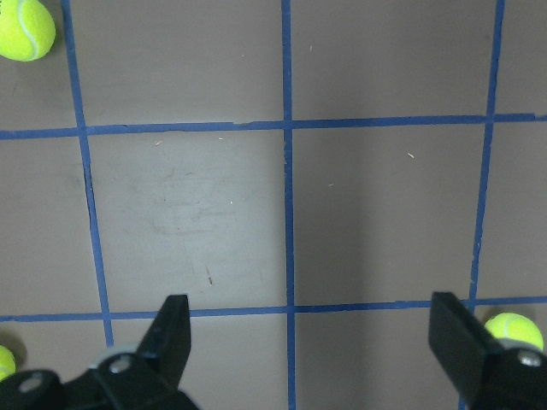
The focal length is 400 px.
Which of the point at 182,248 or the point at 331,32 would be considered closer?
the point at 331,32

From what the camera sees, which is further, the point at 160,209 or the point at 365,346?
the point at 365,346

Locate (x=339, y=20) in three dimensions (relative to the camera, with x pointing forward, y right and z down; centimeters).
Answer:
(45.2, 6.7, -20.6)

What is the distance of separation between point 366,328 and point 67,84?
0.48m

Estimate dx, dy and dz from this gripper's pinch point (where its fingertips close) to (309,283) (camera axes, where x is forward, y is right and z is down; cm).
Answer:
(36.8, 2.7, 6.7)

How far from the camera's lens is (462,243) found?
52.0 cm

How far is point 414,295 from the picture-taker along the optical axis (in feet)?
1.76

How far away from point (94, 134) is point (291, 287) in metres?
0.31

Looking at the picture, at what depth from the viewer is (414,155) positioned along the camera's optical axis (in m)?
0.49

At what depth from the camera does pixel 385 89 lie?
471mm

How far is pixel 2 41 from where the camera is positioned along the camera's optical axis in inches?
15.69

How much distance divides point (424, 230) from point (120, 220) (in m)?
0.39

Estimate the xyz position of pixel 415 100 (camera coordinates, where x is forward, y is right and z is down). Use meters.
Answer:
(0.475, 0.161, -0.122)

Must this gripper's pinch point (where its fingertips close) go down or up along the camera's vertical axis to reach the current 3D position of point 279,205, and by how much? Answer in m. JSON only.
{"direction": "up", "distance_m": 0.036}

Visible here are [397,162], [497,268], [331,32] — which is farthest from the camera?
[497,268]

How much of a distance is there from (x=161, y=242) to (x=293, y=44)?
11.39 inches

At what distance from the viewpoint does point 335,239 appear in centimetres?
51.4

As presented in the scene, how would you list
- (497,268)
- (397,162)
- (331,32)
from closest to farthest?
1. (331,32)
2. (397,162)
3. (497,268)

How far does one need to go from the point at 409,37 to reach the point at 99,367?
469 mm

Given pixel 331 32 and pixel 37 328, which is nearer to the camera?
pixel 331 32

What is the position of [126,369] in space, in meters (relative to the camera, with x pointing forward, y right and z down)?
(0.097, -0.038, 0.041)

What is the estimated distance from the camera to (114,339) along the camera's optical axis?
0.54 meters

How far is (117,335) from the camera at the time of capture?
1.763ft

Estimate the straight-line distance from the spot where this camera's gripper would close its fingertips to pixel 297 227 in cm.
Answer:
35.0

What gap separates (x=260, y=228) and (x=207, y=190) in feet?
0.27

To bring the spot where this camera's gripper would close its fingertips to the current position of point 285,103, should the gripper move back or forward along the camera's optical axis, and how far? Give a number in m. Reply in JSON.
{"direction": "forward", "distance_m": 0.313}

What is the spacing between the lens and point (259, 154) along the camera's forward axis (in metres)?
0.48
